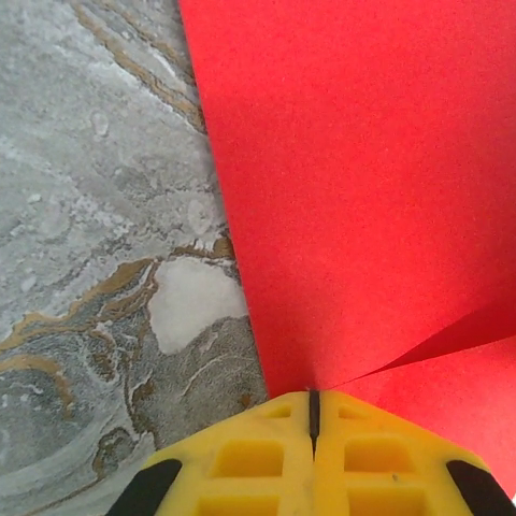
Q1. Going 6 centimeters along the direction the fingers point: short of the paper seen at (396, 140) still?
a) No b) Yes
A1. a

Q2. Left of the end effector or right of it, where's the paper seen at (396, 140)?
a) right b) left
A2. a

